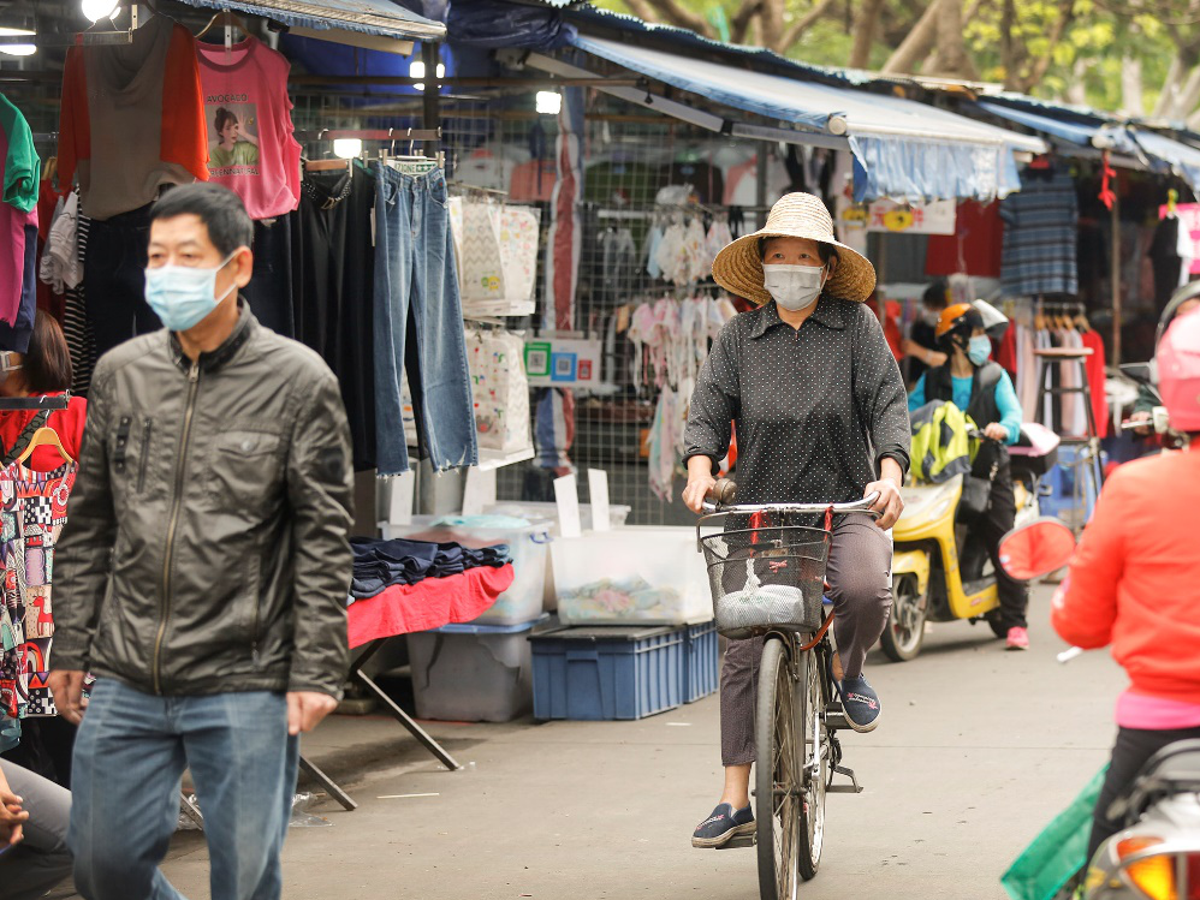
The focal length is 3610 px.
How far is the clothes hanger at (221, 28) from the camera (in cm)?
1514.8
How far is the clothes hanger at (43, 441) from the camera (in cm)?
1228.1
